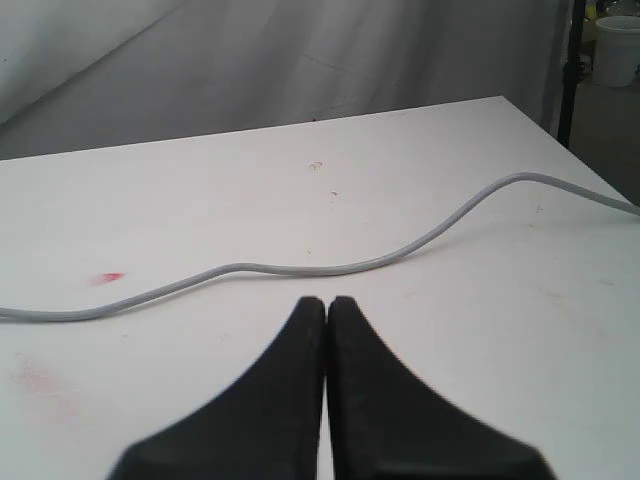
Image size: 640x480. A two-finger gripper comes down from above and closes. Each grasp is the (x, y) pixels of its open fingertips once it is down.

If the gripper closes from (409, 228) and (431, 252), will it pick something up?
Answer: No

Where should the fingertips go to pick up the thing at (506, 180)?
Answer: [[463, 198], [480, 237]]

